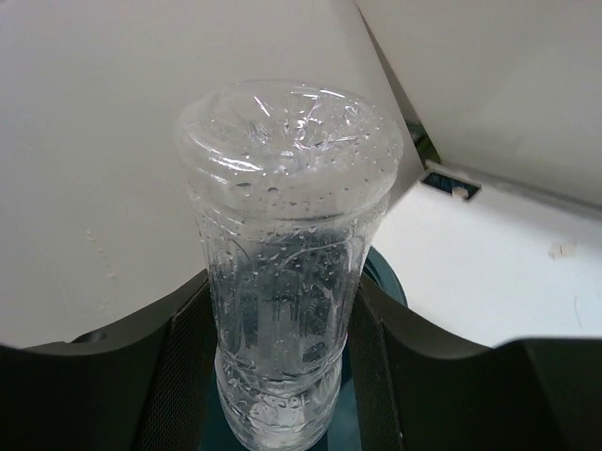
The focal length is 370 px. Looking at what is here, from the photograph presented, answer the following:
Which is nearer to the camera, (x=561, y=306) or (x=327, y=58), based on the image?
(x=561, y=306)

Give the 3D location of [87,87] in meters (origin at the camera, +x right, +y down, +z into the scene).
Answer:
(-0.244, -0.164, 0.417)

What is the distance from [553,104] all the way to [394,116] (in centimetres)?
26.8

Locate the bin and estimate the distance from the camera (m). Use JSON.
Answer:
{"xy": [388, 279], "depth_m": 0.260}

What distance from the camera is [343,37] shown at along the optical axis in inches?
20.79

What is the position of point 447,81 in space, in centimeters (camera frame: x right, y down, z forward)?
(19.7, -20.2, 49.3)

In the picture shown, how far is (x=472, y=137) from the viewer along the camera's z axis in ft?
1.80

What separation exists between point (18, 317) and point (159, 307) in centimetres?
52.3

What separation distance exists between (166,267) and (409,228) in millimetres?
389

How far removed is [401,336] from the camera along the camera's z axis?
78mm

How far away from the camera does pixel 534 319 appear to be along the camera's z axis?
1.367 ft

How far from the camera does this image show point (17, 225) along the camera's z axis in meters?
0.44

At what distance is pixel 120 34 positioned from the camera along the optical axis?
1.346 ft

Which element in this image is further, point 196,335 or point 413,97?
point 413,97

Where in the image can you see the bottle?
(282, 272)

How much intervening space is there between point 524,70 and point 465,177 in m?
0.24

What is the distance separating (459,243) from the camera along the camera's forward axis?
536 millimetres

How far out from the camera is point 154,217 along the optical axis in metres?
0.51

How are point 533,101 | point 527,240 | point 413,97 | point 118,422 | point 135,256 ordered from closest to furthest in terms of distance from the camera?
point 118,422
point 533,101
point 527,240
point 135,256
point 413,97
